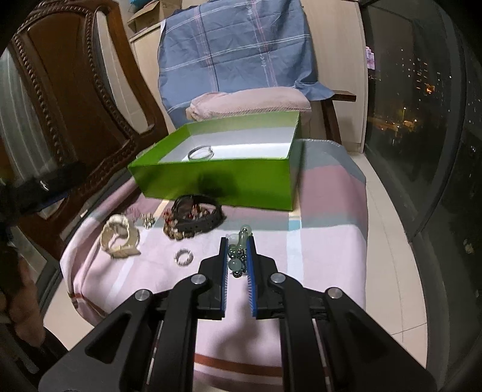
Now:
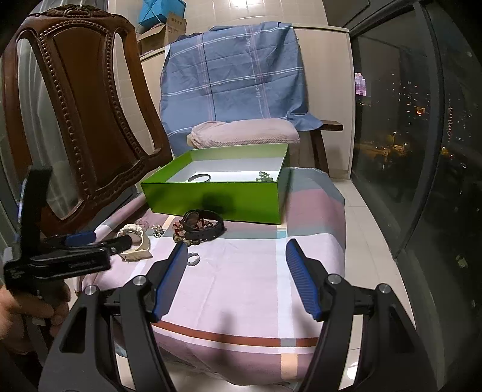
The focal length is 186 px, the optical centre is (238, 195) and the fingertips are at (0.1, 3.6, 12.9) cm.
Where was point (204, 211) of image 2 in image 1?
[198, 196]
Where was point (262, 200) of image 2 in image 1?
[270, 181]
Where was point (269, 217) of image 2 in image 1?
[279, 201]
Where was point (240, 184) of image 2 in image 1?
[244, 161]
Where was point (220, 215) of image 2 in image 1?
[219, 200]
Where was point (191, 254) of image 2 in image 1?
[182, 251]
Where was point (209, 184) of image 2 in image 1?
[207, 163]
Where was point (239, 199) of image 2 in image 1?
[243, 180]
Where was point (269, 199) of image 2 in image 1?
[278, 179]
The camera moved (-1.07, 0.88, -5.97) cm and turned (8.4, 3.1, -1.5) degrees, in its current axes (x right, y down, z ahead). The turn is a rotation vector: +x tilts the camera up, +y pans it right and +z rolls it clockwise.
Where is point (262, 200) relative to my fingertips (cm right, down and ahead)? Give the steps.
Same point in image 1: (270, 181)
Lens distortion: small
With the camera's turn undone = (270, 181) rotated by (-8.4, -3.1, 1.5) degrees = (260, 209)
Parallax in y = 209 - 200 = 9 px, too small to triangulate
Estimated depth ≈ 26.8 cm
Right of the camera = (x - centre x) × depth / focal length = (262 - 238) × 26.8 / 186 = 3.5 cm
Down from the camera = (y - centre y) × depth / focal length = (200 - 195) × 26.8 / 186 = 0.7 cm
Offset = (right, down, depth) - fingertips = (3.5, 0.7, 26.8) - (0.1, 3.6, 12.9) = (3.4, -2.9, 13.9) cm
Between the fingers? no
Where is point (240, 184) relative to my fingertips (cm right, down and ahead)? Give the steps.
Same point in image 1: (244, 161)
Lens distortion: small
With the camera's turn undone = (244, 161) rotated by (-8.4, -3.1, 1.5) degrees = (234, 189)
Parallax in x = 234 - 240 = -6 px, too small to triangulate
Estimated depth ≈ 26.4 cm
Right of the camera = (x - centre x) × depth / focal length = (240 - 238) × 26.4 / 186 = 0.3 cm
Down from the camera = (y - centre y) × depth / focal length = (184 - 195) × 26.4 / 186 = -1.6 cm
Offset = (right, down, depth) - fingertips = (0.3, -1.6, 26.4) - (0.1, 3.6, 12.9) = (0.2, -5.2, 13.5) cm
Between the fingers? no
